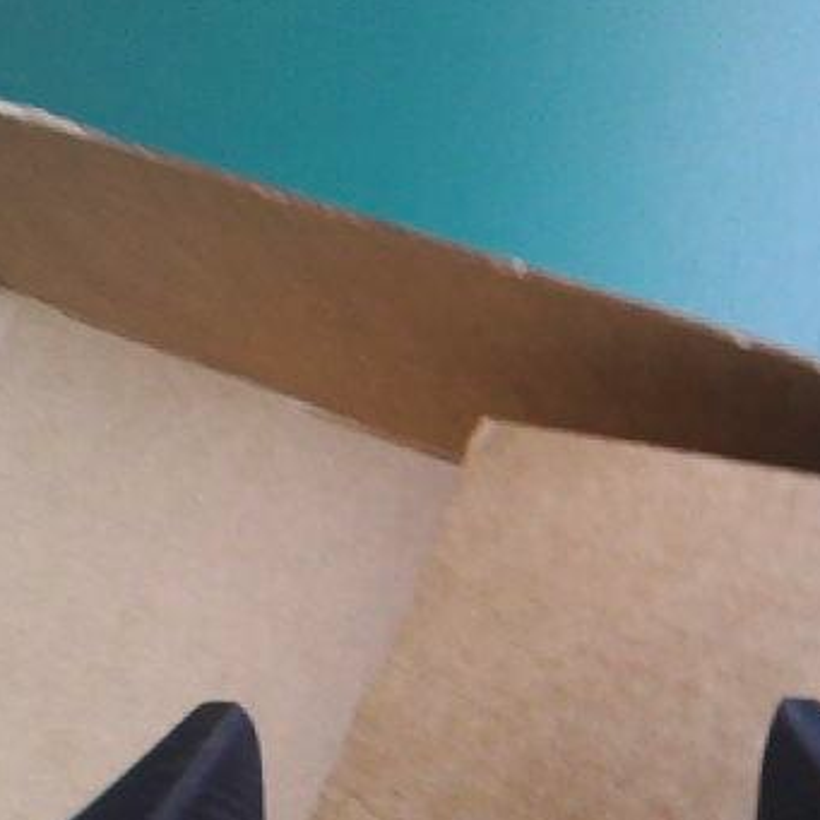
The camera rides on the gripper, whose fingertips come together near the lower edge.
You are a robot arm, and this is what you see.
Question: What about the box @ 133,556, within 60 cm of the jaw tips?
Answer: yes

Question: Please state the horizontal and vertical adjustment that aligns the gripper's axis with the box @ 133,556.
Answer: left by 10.4 cm, down by 7.0 cm

